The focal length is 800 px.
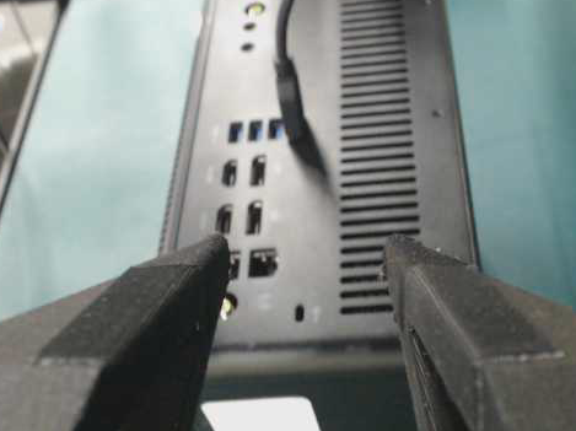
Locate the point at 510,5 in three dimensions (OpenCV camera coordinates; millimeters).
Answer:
(177, -168, 637)

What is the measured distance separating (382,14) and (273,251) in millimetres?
134

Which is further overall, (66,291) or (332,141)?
(66,291)

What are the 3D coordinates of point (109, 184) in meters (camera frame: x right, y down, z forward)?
(-0.129, -0.022, 0.582)

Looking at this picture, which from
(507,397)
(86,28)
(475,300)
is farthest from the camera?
(86,28)

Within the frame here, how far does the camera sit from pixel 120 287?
11.4 centimetres

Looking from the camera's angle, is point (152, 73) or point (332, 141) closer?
point (332, 141)

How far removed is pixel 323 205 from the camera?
0.30 metres

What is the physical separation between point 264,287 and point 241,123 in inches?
3.30

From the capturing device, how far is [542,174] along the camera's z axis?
52.4 cm

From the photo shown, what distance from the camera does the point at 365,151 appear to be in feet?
1.01

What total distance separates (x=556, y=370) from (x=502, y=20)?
0.59 metres

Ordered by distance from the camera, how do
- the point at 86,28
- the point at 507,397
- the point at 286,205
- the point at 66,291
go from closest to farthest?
1. the point at 507,397
2. the point at 286,205
3. the point at 66,291
4. the point at 86,28

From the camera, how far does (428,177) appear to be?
295 mm

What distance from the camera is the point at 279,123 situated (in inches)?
12.96

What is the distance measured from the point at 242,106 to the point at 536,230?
0.24m

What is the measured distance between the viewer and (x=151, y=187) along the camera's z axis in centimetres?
57.2

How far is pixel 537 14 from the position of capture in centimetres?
62.5

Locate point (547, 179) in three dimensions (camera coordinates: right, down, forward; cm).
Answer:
(17.0, -2.3, 52.1)

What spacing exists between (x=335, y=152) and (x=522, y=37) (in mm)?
358

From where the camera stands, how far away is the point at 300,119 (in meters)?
0.31

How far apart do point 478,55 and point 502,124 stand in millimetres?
75

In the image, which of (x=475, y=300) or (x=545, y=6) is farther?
(x=545, y=6)
